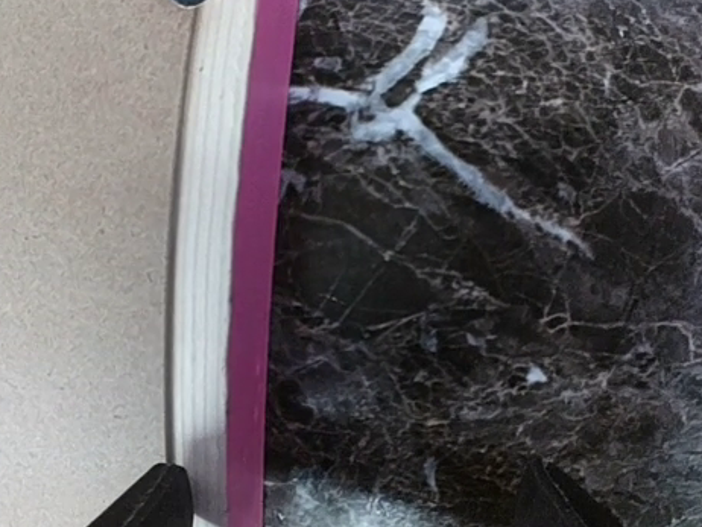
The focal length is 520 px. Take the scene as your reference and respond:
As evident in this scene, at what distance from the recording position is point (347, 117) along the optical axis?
0.336 feet

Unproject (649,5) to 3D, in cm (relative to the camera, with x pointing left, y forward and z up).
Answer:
(-6.0, 8.3, 5.1)

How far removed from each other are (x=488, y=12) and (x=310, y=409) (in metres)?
0.091

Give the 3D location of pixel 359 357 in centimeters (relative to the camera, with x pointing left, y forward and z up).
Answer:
(-0.2, 10.7, -2.0)

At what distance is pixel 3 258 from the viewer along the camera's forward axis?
0.111 meters

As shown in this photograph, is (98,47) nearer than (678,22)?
No

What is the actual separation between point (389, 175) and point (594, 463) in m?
0.075

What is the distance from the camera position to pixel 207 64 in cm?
10.0

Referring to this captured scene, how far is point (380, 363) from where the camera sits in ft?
0.349

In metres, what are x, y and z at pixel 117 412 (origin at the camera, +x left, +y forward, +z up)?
(0.056, 0.114, -0.037)

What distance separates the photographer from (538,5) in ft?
0.294

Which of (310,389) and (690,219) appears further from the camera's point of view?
(310,389)

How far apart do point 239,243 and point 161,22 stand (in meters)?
0.052

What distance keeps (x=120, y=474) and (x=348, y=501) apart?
5.8cm

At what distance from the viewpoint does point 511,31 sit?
3.62 inches

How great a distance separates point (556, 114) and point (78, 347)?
0.386 feet

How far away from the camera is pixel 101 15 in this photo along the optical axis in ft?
0.333

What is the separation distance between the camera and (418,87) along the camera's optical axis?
0.322 feet

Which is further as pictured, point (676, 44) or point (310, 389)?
point (310, 389)

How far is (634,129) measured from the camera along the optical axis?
88 millimetres

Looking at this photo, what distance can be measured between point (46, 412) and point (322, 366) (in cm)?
7.5
